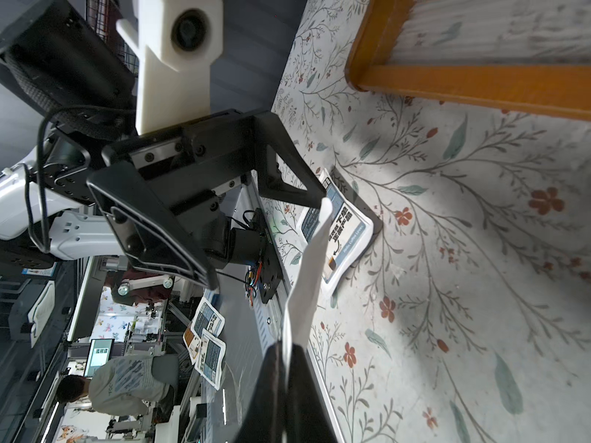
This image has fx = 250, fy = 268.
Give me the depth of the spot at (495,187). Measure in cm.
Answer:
15.7
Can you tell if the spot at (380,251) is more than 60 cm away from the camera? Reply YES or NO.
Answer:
NO
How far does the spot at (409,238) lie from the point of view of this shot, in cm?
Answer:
20.4
